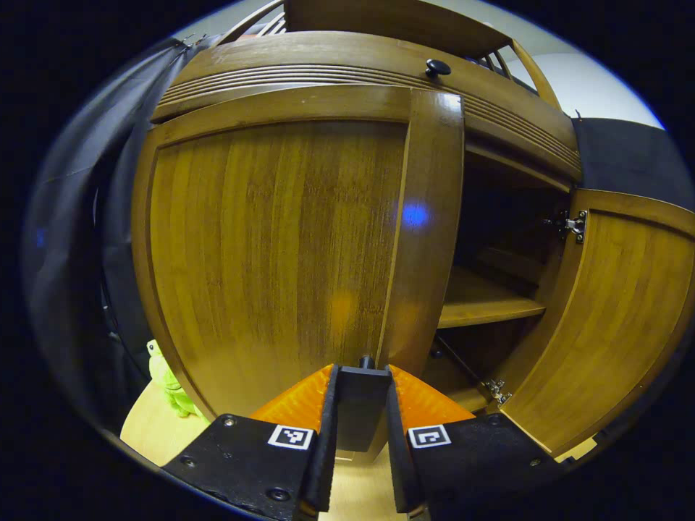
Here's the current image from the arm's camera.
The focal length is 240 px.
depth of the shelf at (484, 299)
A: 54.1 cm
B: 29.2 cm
B
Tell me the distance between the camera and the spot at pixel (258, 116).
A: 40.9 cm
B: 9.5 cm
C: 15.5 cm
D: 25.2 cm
B
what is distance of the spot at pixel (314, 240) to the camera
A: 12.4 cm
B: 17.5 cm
A
